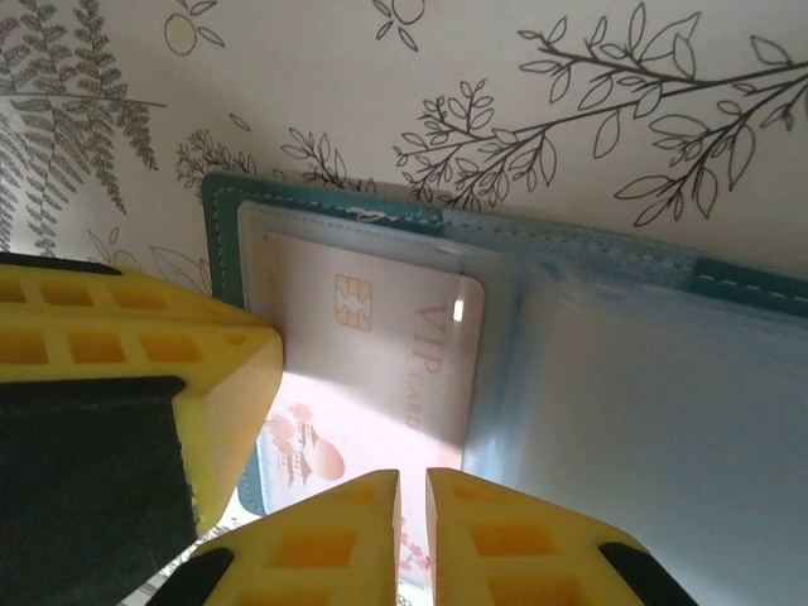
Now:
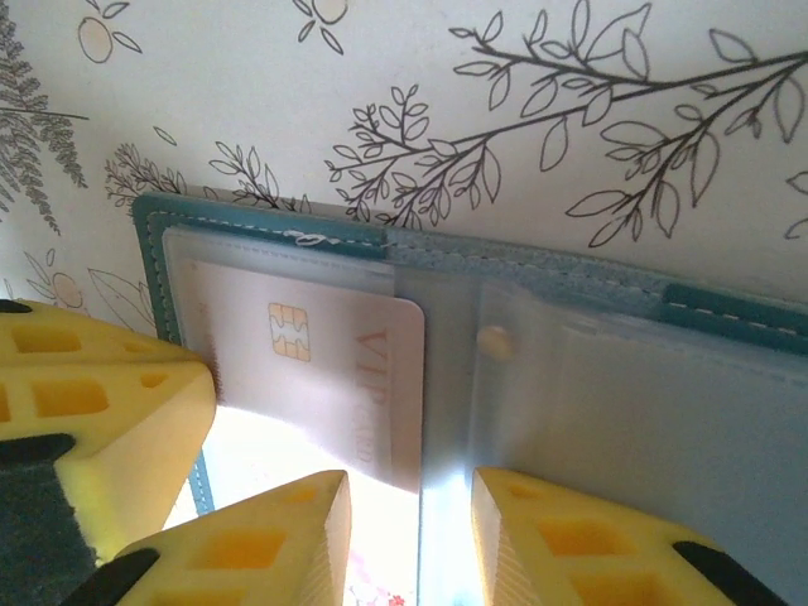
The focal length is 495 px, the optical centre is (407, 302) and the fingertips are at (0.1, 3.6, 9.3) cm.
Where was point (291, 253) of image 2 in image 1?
[357, 229]
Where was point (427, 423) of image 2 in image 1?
[475, 392]
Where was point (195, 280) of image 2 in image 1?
[265, 252]
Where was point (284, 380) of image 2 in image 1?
[344, 347]
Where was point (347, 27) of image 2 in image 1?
[423, 27]
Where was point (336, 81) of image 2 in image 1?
[409, 75]
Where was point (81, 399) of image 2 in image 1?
[178, 350]
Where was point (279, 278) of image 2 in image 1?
[347, 252]
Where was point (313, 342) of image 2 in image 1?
[375, 313]
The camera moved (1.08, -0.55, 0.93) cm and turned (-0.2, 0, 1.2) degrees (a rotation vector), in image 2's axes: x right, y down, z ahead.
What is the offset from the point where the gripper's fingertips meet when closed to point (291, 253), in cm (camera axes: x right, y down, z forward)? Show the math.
Match in image 1: (357, 229)
Lens distortion: small
With the camera's turn undone = (357, 229) rotated by (0.2, 0, -1.2) degrees = (355, 228)
Parallax in x = 355 - 291 = 64 px
Pixels from centre = 355 - 407 = -52 px
Depth = (focal length * move right - pixels from centre * move ahead) / parallax = (495 * 1.08 - (-52) * 0.93) / 64 = (534.6 - (-48.36)) / 64 = 582.96 / 64 = 9.1 cm
Right of the camera = (x - centre x) * depth / focal length = (291 - 407) * 9.1 / 495 = -2.1 cm
Down from the camera = (y - centre y) * depth / focal length = (253 - 302) * 9.1 / 495 = -0.9 cm
From the fingertips = (right, down, depth) - fingertips = (-2.1, -0.9, 9.1) - (0.1, 3.6, 9.3) = (-2.2, -4.5, -0.2) cm
Between the fingers? no
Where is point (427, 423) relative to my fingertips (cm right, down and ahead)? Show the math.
Match in image 1: (475, 392)
Lens distortion: small
With the camera's turn undone = (475, 392) rotated by (0.2, 0, -1.2) degrees = (477, 389)
Parallax in x = 477 - 427 = 50 px
Pixels from centre = 477 - 407 = 70 px
Depth = (focal length * move right - pixels from centre * move ahead) / parallax = (495 * 1.08 - 70 * 0.93) / 50 = (534.6 - 65.1) / 50 = 469.5 / 50 = 9.4 cm
Right of the camera = (x - centre x) * depth / focal length = (427 - 407) * 9.4 / 495 = 0.4 cm
Down from the camera = (y - centre y) * depth / focal length = (423 - 302) * 9.4 / 495 = 2.3 cm
From the fingertips = (right, down, depth) - fingertips = (0.4, 2.3, 9.4) - (0.1, 3.6, 9.3) = (0.3, -1.3, 0.1) cm
Between the fingers? maybe
